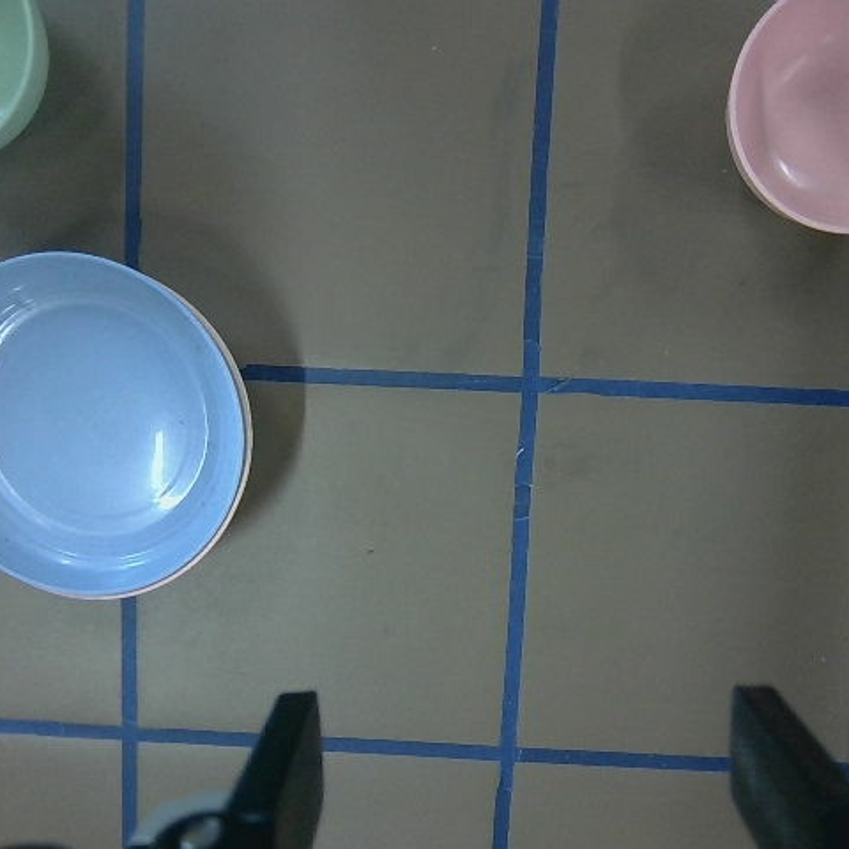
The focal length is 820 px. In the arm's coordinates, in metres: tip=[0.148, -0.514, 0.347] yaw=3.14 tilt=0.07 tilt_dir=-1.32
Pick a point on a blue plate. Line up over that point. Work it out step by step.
Blue plate: at (78, 407)
Spot straight below the gripper: (492, 489)
Offset right in the image ≈ -0.251 m
Offset up in the image ≈ 0.059 m
Image right, in the arm's axes = (cos(yaw), sin(yaw)) = (cos(3.14), sin(3.14)) = (-1.000, 0.002)
Image up, in the arm's axes = (-sin(yaw), cos(yaw)) = (-0.002, -1.000)
Move = offset right × image right + offset up × image up = -0.251 × (-1.000, 0.002) + 0.059 × (-0.002, -1.000) = (0.251, -0.060) m
Target = tip + move = (0.148, -0.514) + (0.251, -0.060) = (0.399, -0.574) m
Length of the move = √(0.251² + (-0.060)²) = 0.258 m
Lined up already (within 0.02 m)? 0.258 ≥ 0.02, so no
